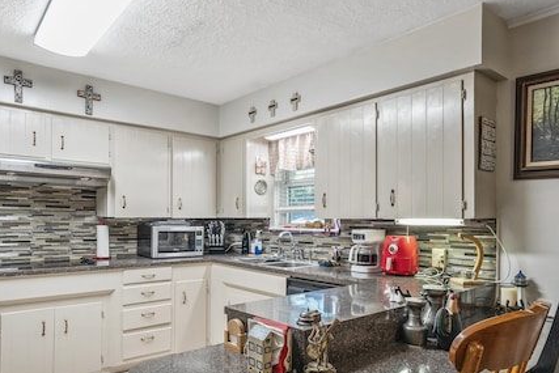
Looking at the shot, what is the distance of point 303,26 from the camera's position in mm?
2633

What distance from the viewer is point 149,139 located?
3.84m

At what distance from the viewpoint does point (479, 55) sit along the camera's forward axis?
2.36 meters

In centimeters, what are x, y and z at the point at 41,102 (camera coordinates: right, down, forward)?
(-187, -65, 321)

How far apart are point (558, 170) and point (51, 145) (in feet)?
11.5

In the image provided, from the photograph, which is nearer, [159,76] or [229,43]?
[229,43]

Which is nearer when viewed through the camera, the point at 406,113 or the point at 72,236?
the point at 406,113

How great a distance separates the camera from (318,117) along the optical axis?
3366 mm

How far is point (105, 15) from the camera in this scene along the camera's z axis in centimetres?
226

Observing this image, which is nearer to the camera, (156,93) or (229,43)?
(229,43)

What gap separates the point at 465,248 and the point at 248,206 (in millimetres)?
2052

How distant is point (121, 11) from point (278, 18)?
0.89 meters

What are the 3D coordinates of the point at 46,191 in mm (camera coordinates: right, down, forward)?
(-2029, 52, 3494)

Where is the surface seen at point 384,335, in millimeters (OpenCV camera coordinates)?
(416, 597, 1595)

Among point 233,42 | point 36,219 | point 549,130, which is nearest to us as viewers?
point 549,130

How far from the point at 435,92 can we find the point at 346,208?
1.00 metres

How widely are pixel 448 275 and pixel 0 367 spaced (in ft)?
10.1

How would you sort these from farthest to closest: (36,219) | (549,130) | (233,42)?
(36,219), (233,42), (549,130)

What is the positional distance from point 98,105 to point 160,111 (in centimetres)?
57

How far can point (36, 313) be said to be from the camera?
2826 millimetres

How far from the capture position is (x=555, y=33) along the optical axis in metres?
2.43

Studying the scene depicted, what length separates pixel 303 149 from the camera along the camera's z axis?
389 cm

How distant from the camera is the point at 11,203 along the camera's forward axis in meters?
3.31
